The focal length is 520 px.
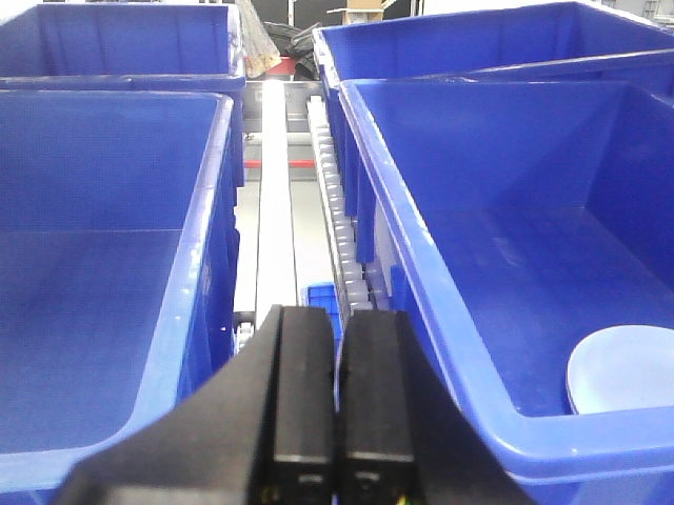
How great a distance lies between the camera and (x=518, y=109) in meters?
0.614

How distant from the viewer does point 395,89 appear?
0.594 m

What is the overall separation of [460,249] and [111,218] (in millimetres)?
405

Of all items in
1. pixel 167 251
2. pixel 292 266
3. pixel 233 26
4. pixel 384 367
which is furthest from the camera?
pixel 233 26

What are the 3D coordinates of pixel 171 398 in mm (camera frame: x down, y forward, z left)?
(68, 210, 62)

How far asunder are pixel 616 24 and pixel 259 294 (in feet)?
2.359

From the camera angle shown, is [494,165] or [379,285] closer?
[379,285]

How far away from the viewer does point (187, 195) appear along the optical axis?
1.929ft

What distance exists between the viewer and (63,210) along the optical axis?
23.28 inches

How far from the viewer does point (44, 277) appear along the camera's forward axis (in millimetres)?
541

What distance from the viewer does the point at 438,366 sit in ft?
0.850

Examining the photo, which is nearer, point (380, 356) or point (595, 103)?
point (380, 356)

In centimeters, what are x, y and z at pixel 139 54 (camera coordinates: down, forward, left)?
(-34.0, 100.3, 35.9)

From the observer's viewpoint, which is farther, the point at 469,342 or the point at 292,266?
the point at 292,266

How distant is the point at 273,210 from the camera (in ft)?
2.088

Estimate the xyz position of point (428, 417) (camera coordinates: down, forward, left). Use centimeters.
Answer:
(3.0, 8.4, -1.6)

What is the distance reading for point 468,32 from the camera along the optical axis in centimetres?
93.3

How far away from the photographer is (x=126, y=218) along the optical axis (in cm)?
60.0

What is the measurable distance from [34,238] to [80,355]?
0.689 ft

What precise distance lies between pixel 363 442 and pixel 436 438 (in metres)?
0.011

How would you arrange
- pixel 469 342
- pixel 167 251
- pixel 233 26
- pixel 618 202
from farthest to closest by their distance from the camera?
pixel 233 26 → pixel 618 202 → pixel 167 251 → pixel 469 342

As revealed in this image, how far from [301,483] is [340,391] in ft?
0.058

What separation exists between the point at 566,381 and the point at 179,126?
43.8 cm
